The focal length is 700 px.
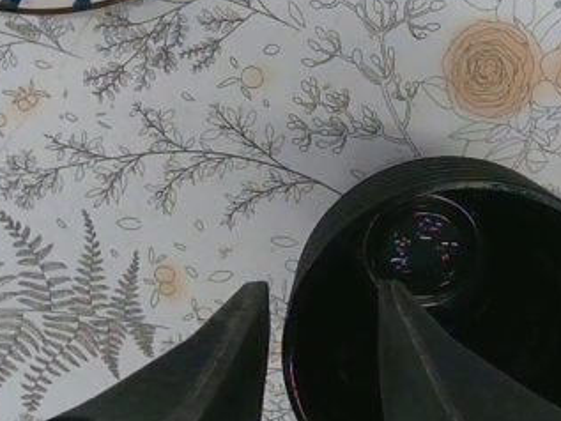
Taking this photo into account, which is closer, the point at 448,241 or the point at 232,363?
the point at 232,363

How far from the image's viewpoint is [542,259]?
20.6 centimetres

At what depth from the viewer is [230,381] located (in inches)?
3.66

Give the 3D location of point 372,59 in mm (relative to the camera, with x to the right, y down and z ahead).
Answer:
(37, -61, 279)

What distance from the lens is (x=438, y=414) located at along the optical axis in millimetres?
79

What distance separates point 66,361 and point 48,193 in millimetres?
78

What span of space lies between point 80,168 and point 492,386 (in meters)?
0.244

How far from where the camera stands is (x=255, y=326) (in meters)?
0.120

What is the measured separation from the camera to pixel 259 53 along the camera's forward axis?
0.283 meters

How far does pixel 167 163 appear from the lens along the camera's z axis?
0.973 feet

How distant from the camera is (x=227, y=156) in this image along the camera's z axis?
29.4cm

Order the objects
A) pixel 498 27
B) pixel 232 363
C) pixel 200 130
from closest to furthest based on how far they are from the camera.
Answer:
pixel 232 363, pixel 498 27, pixel 200 130

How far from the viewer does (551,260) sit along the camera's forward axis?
0.656ft

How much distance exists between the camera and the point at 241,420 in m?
0.102

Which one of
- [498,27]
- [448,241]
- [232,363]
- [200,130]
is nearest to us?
[232,363]

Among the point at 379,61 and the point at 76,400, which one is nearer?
the point at 379,61

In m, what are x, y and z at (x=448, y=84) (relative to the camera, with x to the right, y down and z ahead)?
(0.068, -0.051, 0.279)

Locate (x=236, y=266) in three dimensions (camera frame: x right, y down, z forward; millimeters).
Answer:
(-19, 24, 304)

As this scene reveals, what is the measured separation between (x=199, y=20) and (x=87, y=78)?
0.172 feet

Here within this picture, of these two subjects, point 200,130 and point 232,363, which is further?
point 200,130

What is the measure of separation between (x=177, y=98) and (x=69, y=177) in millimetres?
58

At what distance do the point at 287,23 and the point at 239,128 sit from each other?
47mm
